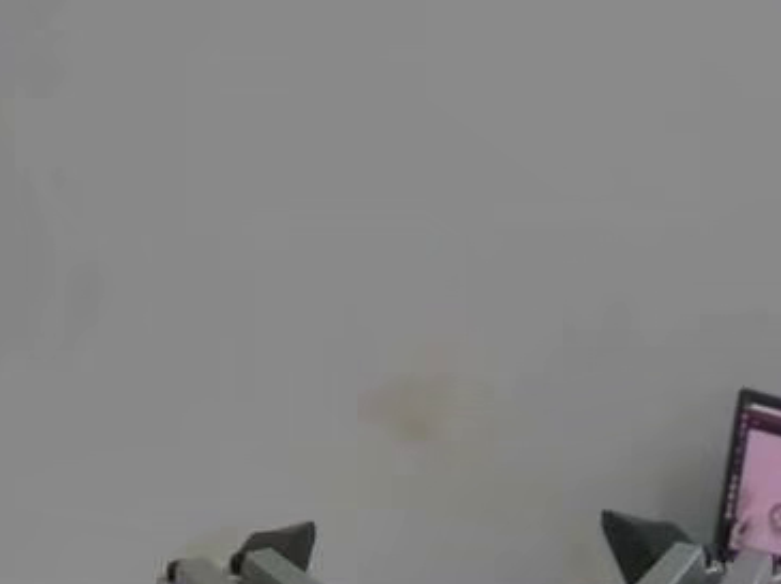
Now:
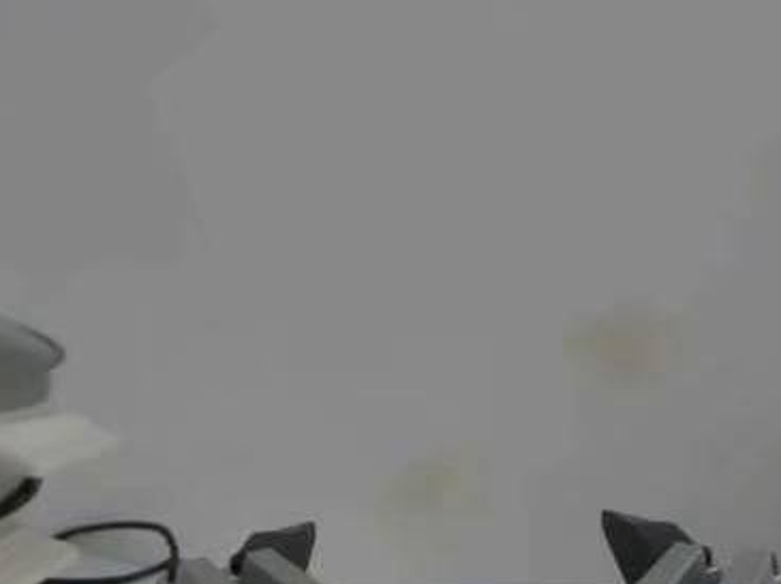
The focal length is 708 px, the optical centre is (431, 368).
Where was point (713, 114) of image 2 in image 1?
[486, 186]
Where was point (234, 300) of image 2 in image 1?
[1, 373]
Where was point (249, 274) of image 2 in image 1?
[18, 346]
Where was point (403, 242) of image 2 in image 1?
[182, 311]
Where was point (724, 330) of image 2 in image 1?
[503, 389]
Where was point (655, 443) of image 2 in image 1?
[442, 501]
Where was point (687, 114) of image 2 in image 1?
[462, 186]
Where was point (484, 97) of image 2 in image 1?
[263, 168]
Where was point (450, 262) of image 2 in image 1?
[231, 330]
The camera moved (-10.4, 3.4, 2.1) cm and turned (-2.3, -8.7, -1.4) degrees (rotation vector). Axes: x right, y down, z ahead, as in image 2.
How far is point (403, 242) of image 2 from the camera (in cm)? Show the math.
Match in image 1: (182, 311)
Lens distortion: small
Corrected for the turn = (182, 311) rotated by (2.3, 8.7, 1.4) degrees = (298, 281)
Parallax in x = 298 - 403 = -105 px
Pixels from centre = 298 - 431 = -133 px
Depth = (focal length * move right - pixels from centre * move ahead) / parallax = (708 * (-10.4) - (-133) * 2.1) / (-105) = (-7363.2 - (-279.3)) / (-105) = -7083.9 / (-105) = 67.5 cm
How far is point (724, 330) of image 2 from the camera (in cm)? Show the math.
Match in image 1: (503, 389)
Lens distortion: small
Corrected for the turn = (503, 389) rotated by (2.3, 8.7, 1.4) degrees = (614, 364)
Parallax in x = 614 - 724 = -110 px
Pixels from centre = 614 - 431 = 183 px
Depth = (focal length * move right - pixels from centre * move ahead) / parallax = (708 * (-10.4) - 183 * 2.1) / (-110) = (-7363.2 - 384.3) / (-110) = -7747.5 / (-110) = 70.4 cm
